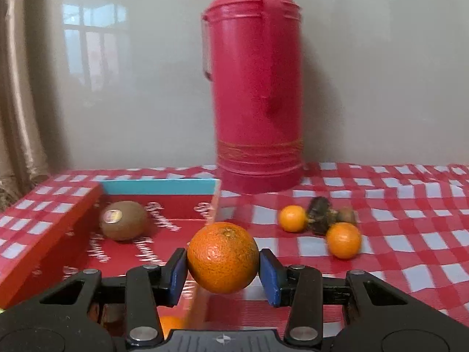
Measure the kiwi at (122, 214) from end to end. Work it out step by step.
True span ≈ 5.0 cm
Opposite edges: (117, 201), (132, 240)
Span in pixels = √((132 - 117)² + (240 - 201)²) = 42 px
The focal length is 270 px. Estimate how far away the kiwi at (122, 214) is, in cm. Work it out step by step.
Distance = focal length · true span / span in pixels = 270 · 5.0 / 42 = 32.1 cm
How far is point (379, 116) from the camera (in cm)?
47.6
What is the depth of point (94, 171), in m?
0.560
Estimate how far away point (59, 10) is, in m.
0.467
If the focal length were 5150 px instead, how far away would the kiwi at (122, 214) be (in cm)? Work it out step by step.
Distance = focal length · true span / span in pixels = 5150 · 5.0 / 42 = 613.1 cm
